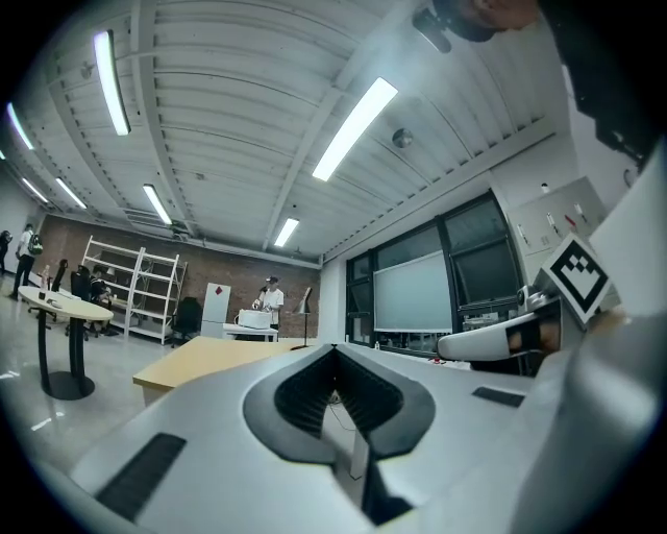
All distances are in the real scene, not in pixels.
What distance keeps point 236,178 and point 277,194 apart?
0.71m

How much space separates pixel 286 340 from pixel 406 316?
3243mm

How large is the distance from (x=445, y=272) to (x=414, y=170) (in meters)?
1.56

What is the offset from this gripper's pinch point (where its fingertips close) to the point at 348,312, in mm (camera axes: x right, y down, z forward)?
(409, 1103, 3860)

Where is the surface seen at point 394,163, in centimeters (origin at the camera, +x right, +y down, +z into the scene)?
(80.2, -135.4, 174.4)

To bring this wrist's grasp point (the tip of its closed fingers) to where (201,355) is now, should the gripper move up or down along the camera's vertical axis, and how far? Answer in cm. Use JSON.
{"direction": "down", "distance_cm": 43.1}

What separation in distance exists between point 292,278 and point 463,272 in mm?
4148

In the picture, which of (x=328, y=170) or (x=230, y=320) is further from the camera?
(x=230, y=320)

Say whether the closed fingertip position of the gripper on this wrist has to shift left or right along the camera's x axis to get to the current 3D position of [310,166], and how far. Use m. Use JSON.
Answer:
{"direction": "left", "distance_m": 0.306}

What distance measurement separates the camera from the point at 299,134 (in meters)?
1.43

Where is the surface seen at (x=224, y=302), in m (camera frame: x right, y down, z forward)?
(-2.396, 0.785, 3.065)

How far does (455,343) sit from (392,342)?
3148 millimetres

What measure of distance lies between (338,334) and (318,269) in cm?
222.9

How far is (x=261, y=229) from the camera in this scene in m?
3.50

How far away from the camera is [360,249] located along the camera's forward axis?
3.78 m

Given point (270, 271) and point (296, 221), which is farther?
point (270, 271)

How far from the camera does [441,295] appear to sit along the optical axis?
2.10 meters

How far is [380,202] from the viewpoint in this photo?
2.52 meters

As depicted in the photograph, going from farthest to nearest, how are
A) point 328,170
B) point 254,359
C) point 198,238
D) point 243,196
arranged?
1. point 198,238
2. point 243,196
3. point 328,170
4. point 254,359

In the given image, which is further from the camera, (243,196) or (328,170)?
(243,196)

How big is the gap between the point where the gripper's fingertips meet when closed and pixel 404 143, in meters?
1.68

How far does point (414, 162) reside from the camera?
65.94 inches

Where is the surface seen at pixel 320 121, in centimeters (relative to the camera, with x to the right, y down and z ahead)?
(-11.5, -140.9, 119.2)

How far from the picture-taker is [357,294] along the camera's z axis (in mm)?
3918

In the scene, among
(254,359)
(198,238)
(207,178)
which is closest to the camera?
(254,359)

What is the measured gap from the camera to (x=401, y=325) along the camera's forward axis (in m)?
2.61

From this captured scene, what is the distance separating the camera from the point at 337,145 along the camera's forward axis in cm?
129.6
